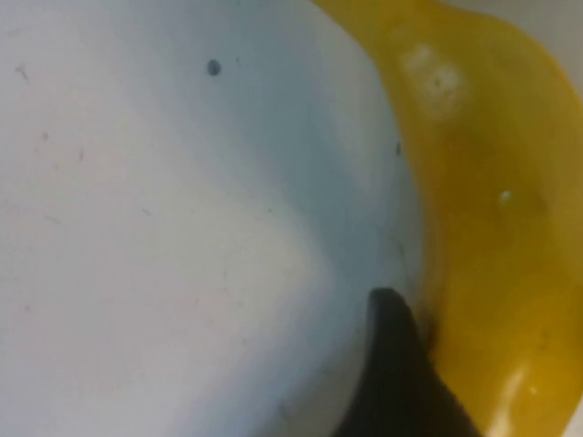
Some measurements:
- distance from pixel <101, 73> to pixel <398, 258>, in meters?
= 0.082
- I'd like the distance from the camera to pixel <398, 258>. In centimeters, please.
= 13.5
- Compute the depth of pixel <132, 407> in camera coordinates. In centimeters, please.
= 15.0
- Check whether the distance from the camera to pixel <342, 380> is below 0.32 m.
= yes
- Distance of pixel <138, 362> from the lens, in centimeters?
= 14.7
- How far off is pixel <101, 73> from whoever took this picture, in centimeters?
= 12.7
